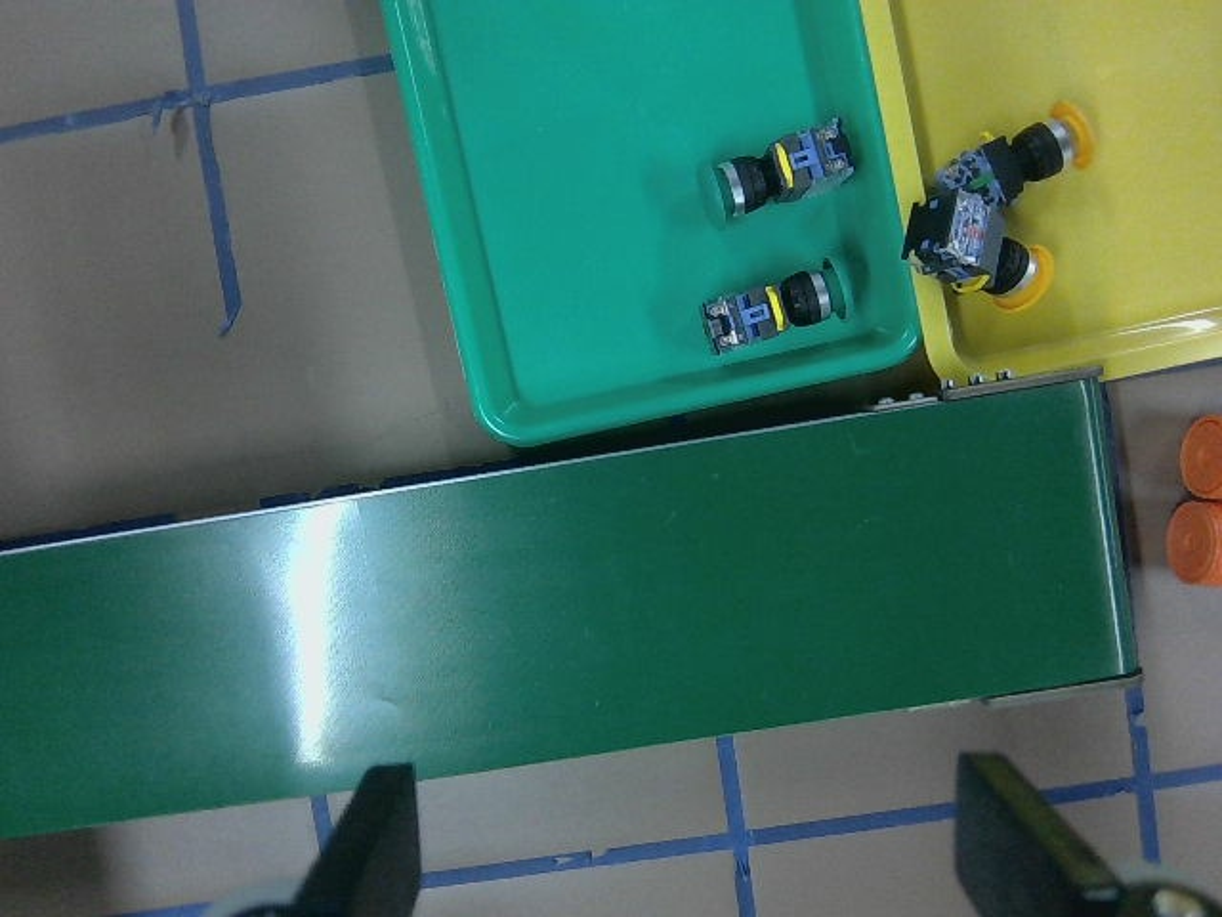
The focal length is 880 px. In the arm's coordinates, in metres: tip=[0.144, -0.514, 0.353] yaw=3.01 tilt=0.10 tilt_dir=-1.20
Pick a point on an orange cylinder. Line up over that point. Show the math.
Orange cylinder: at (1186, 554)
Going straight down, the gripper lands at: (669, 571)
Offset right in the image ≈ 0.288 m
Offset up in the image ≈ -0.003 m
Image right, in the arm's axes = (cos(yaw), sin(yaw)) = (cos(3.01), sin(3.01)) = (-0.991, 0.131)
Image up, in the arm's axes = (-sin(yaw), cos(yaw)) = (-0.131, -0.991)
Move = offset right · image right + offset up · image up = 0.288 · (-0.991, 0.131) + (-0.003) · (-0.131, -0.991) = (-0.285, 0.041) m
New position = tip + move = (0.144, -0.514) + (-0.285, 0.041) = (-0.141, -0.473) m
Distance to move = √((-0.285)² + 0.041²) = 0.288 m
Lined up to begin with (within 0.02 m)? 0.288 ≥ 0.02, so no
